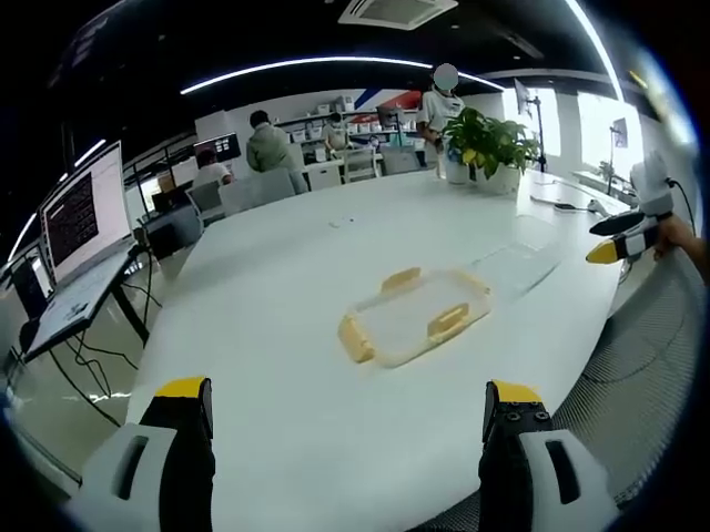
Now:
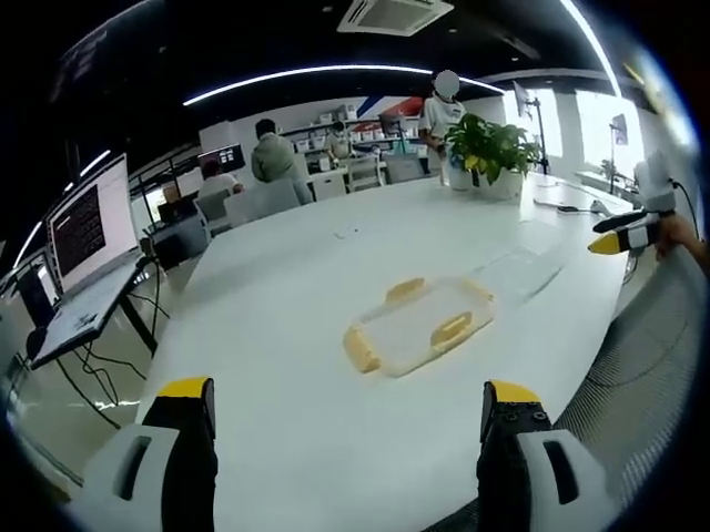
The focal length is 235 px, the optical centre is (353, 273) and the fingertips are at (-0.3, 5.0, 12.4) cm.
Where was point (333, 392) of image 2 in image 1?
[327, 383]
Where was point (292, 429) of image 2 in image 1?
[286, 421]
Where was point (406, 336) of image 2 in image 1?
[402, 326]
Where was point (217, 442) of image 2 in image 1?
[214, 442]
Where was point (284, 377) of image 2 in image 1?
[278, 367]
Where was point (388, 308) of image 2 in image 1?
[384, 298]
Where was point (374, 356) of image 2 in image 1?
[369, 346]
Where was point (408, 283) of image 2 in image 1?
[404, 272]
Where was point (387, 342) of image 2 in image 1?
[382, 331]
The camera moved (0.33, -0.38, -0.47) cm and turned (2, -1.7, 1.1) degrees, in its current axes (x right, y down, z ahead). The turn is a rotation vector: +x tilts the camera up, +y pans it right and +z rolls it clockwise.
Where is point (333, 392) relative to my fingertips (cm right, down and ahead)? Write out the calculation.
In image 1: (327, 383)
Lens distortion: small
Corrected for the turn = (327, 383) rotated by (-2, 1.7, -1.1) degrees = (336, 393)
Parallax in x = 336 − 333 = 3 px, too small to triangulate
Estimated depth ≈ 22.1 cm
Right of the camera ≈ -2.1 cm
Down from the camera ≈ 12.4 cm
From the fingertips = (right, down, depth) − fingertips = (-2.1, 12.4, 22.1) − (-0.3, 5.0, 12.4) = (-1.8, 7.4, 9.7) cm
Between the fingers? no
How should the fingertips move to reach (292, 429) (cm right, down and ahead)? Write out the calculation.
In image 1: (286, 421)
Lens distortion: too large to triangulate
Estimated depth ≈ 18.6 cm
Right of the camera ≈ -6.0 cm
Down from the camera ≈ 15.1 cm
From the fingertips = (right, down, depth) − fingertips = (-6.0, 15.1, 18.6) − (-0.3, 5.0, 12.4) = (-5.7, 10.1, 6.2) cm
Between the fingers? no
